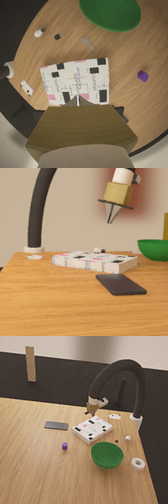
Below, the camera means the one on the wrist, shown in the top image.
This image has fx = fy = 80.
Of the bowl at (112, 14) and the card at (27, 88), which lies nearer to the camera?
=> It's the bowl.
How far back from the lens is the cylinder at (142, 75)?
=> That's 221 mm.
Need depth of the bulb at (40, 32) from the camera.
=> The camera is 210 mm from the bulb at (40, 32).
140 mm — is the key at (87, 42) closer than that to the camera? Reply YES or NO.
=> NO.
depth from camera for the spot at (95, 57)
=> I'd say 250 mm.
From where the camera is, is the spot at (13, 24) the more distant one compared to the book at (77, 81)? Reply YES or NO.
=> YES.
